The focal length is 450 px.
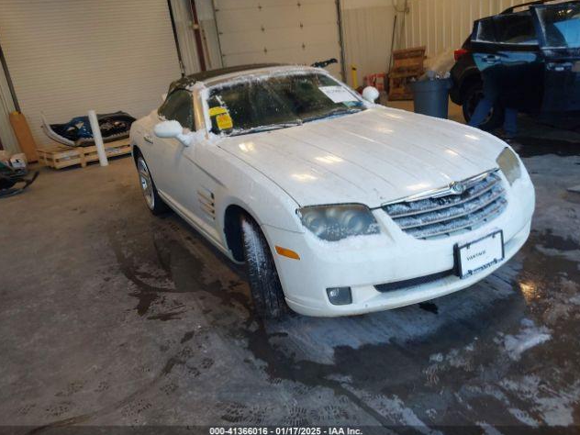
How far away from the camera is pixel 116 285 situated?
124 inches

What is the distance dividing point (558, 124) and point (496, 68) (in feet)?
4.89

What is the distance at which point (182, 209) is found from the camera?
10.9ft

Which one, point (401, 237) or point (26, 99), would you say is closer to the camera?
point (401, 237)

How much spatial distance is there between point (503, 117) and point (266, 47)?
258 inches

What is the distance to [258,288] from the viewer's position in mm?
2281

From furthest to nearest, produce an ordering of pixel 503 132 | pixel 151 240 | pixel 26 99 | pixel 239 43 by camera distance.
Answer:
pixel 239 43 → pixel 26 99 → pixel 503 132 → pixel 151 240

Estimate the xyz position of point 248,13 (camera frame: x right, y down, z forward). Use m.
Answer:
(-0.97, -4.74, 10.34)

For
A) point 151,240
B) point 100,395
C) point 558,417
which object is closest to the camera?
point 558,417

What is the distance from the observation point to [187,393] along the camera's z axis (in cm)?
198

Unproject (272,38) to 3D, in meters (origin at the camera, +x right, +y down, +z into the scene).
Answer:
(-0.43, -4.31, 10.71)

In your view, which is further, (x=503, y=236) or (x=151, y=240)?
(x=151, y=240)

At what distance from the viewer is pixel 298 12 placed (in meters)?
10.9

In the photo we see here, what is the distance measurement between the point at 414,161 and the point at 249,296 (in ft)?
4.14

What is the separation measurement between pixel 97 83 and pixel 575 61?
842 centimetres

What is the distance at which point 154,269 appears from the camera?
131 inches

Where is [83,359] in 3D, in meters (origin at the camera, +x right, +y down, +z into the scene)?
(-1.08, 0.74, 2.33)

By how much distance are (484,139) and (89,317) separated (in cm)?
257

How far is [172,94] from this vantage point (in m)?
3.80

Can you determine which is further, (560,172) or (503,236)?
(560,172)

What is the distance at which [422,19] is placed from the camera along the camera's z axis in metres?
11.0

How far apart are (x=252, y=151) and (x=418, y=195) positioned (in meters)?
0.97

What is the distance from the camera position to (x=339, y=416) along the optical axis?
176 centimetres
